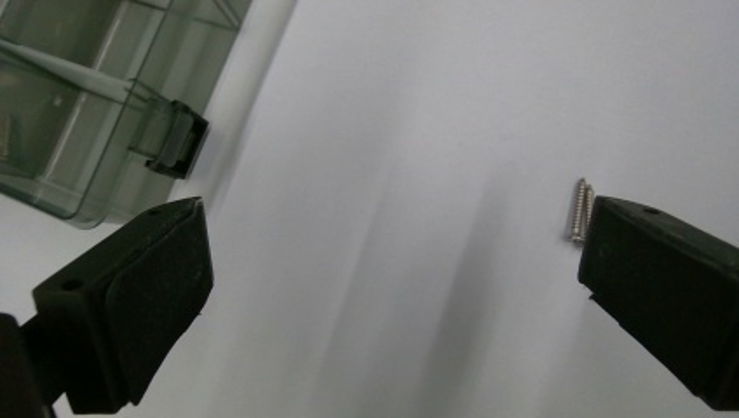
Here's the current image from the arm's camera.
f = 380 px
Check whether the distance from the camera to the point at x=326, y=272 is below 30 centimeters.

Yes

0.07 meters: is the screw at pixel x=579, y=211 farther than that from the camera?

Yes

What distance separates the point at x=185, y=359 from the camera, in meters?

0.152

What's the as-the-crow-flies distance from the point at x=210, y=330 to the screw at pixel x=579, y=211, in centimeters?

15.2

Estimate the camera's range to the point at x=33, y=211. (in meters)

0.171

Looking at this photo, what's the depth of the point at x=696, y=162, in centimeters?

13.9

